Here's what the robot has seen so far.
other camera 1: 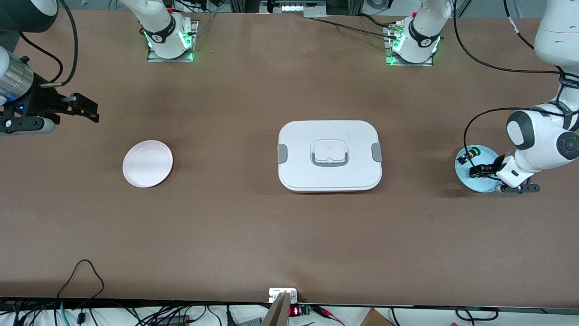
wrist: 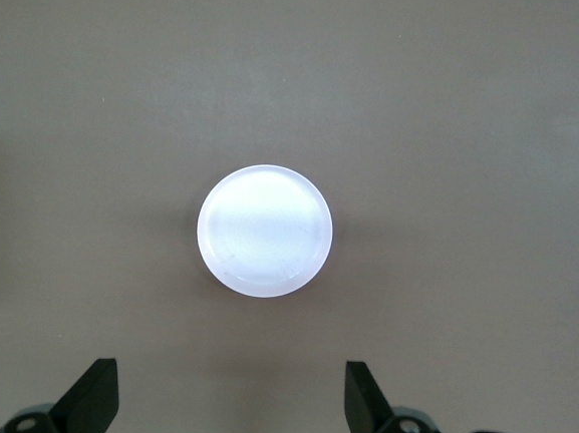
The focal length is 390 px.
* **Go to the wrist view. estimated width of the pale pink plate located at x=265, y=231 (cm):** 18.6
